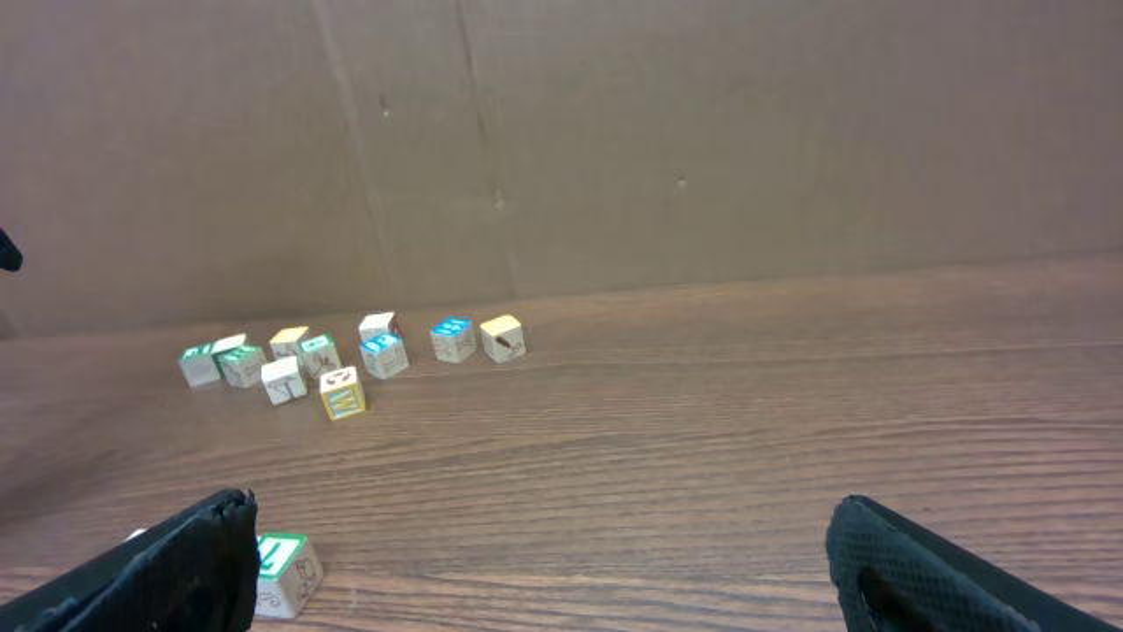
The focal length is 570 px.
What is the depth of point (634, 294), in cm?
62.0
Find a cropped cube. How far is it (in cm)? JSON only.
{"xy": [500, 332], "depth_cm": 51.6}
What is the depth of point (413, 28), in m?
0.554
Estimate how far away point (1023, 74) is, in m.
0.492
